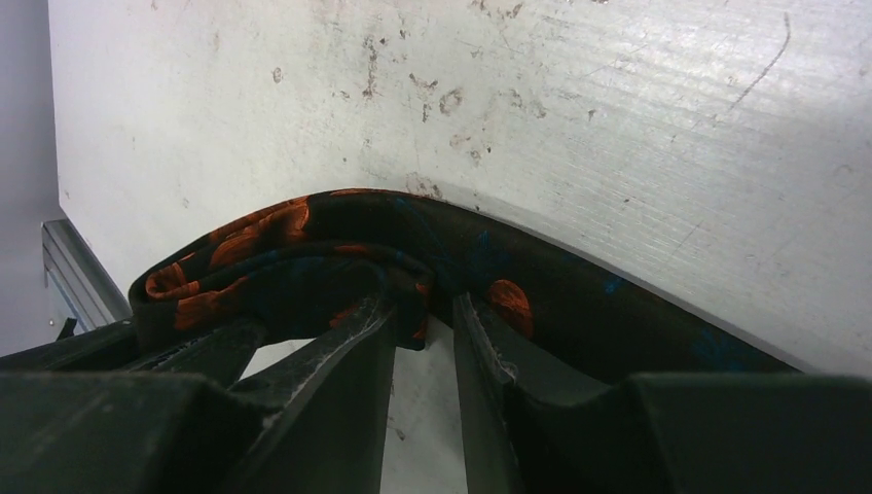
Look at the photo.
1. Robot, how far are your fingertips from the curled fabric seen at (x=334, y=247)? Reply in plain English.
The gap is 3.5 cm.
